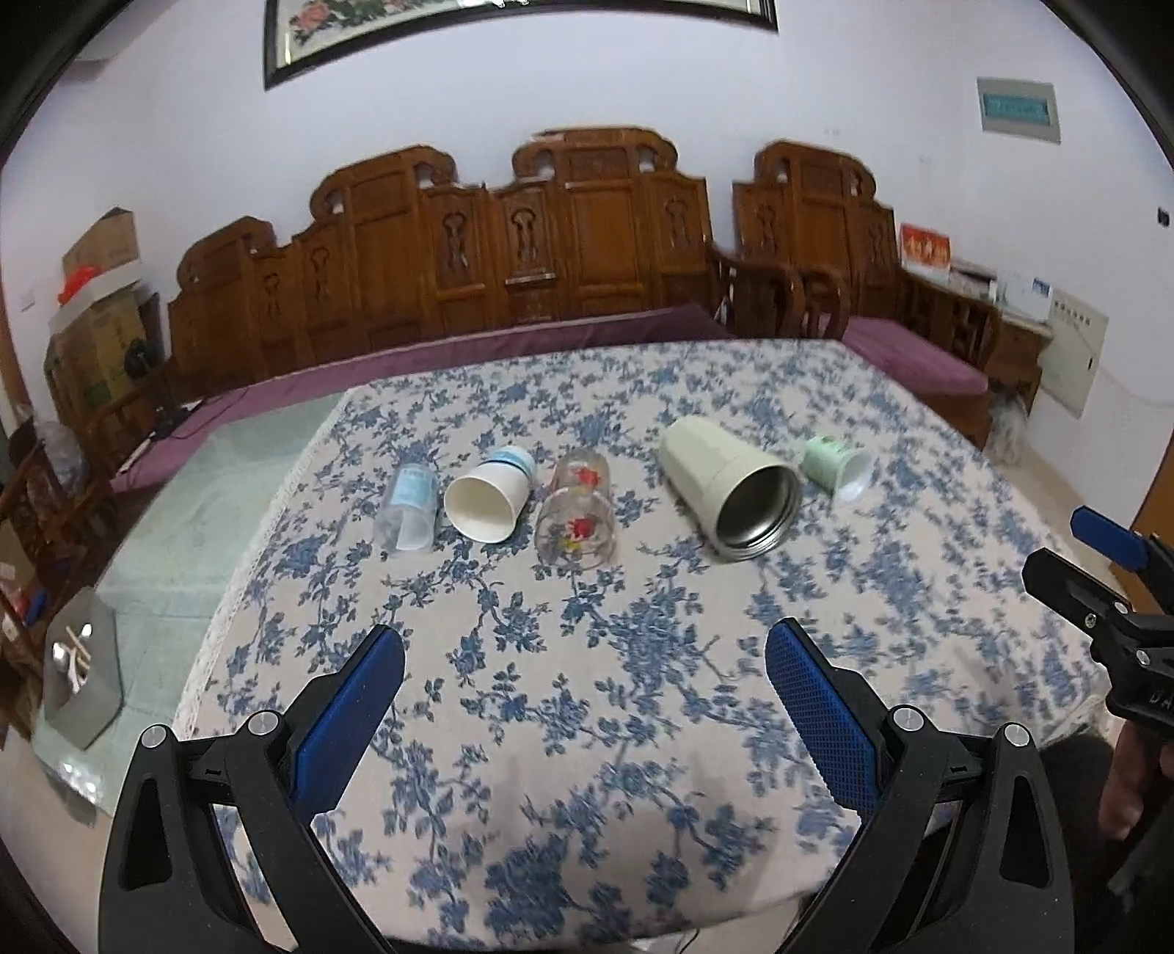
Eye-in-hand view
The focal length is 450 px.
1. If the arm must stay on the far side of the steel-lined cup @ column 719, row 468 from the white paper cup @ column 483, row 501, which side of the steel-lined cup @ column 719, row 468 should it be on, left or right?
Right
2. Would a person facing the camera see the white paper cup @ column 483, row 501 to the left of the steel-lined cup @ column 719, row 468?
No
